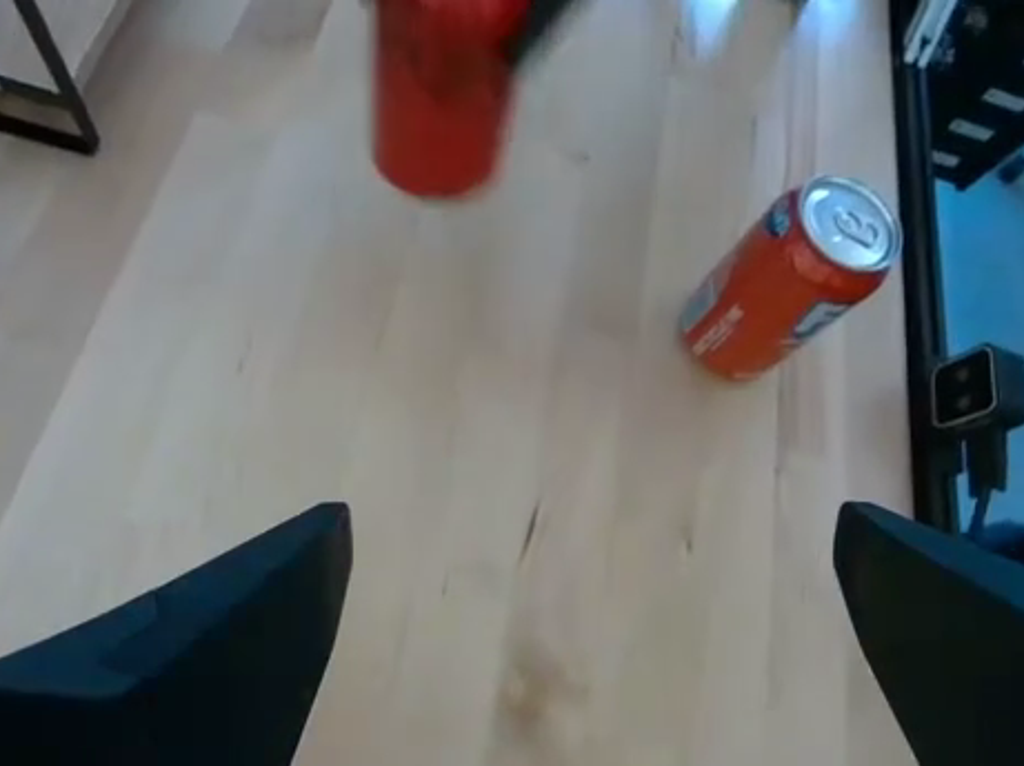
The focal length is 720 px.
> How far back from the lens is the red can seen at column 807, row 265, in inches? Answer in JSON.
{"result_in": 13.1}
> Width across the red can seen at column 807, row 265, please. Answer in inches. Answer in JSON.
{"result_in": 2.4}
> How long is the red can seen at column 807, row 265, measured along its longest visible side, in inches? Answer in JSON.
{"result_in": 4.9}
